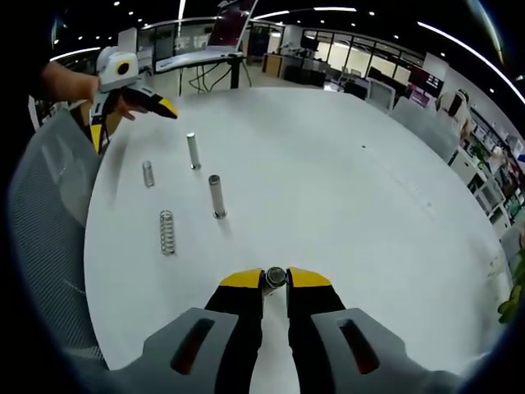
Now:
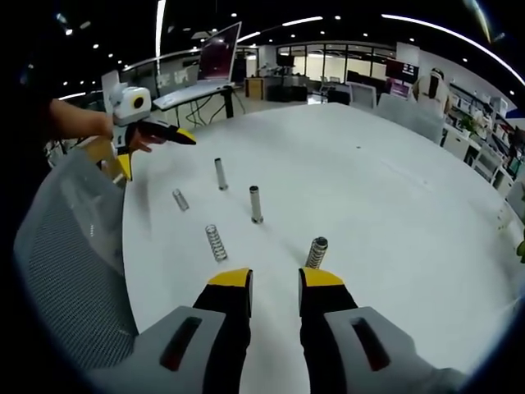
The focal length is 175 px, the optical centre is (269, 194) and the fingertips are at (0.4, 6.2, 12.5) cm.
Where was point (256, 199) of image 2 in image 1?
[217, 192]
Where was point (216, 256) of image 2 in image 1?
[164, 248]
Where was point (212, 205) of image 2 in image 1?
[178, 186]
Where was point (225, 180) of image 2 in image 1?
[198, 160]
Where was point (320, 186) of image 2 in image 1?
[307, 185]
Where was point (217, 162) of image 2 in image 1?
[191, 139]
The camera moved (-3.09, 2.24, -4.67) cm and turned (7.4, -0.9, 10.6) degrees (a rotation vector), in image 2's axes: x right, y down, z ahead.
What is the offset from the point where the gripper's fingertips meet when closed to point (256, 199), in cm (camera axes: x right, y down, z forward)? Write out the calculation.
Same point in image 1: (217, 192)
Lens distortion: small
With the camera's turn undone = (217, 192) rotated by (-7.4, 0.9, -10.6) degrees = (222, 224)
Parallax in x = 222 - 256 = -34 px
Pixels from centre = 222 - 269 = -47 px
Depth = (focal length * move right - pixels from centre * move ahead) / parallax = (175 * (-3.09) - (-47) * (-4.67)) / (-34) = (-540.75 - 219.49) / (-34) = -760.24 / (-34) = 22.4 cm
Right of the camera = (x - centre x) * depth / focal length = (256 - 269) * 22.4 / 175 = -1.7 cm
Down from the camera = (y - centre y) * depth / focal length = (199 - 194) * 22.4 / 175 = 0.6 cm
From the fingertips = (right, down, depth) - fingertips = (-1.7, 0.6, 22.4) - (0.4, 6.2, 12.5) = (-2.1, -5.6, 9.9) cm
Between the fingers? no
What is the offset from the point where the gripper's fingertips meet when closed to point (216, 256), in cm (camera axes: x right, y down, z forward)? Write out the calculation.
Same point in image 1: (164, 248)
Lens distortion: too large to triangulate
Depth by eye ≈ 19.7 cm
Right of the camera ≈ -6.4 cm
Down from the camera ≈ 7.7 cm
From the fingertips = (right, down, depth) - fingertips = (-6.4, 7.7, 19.7) - (0.4, 6.2, 12.5) = (-6.8, 1.5, 7.2) cm
Between the fingers? no
